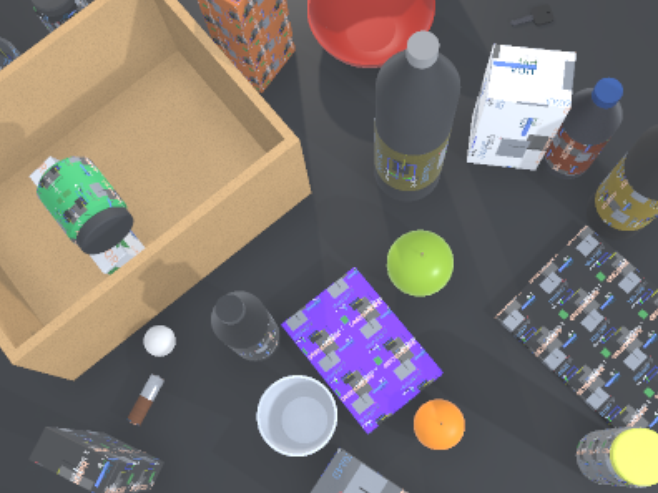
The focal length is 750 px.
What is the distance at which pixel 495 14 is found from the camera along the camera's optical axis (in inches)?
42.41

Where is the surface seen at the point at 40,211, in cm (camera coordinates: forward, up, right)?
(103.0, 4.7, -39.5)

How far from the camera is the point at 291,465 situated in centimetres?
92.0

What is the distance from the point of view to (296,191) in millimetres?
977

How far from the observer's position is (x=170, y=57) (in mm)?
1084

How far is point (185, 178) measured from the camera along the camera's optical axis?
3.384ft

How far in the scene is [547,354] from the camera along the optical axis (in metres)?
0.931

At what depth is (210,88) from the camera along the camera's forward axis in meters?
1.067

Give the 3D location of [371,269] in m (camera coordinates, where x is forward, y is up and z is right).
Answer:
(0.985, -0.031, 0.055)

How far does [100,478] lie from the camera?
2.475 ft

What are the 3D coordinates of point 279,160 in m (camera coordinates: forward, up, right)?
(0.862, 0.097, -0.056)

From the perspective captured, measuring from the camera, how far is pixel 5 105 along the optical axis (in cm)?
93.4
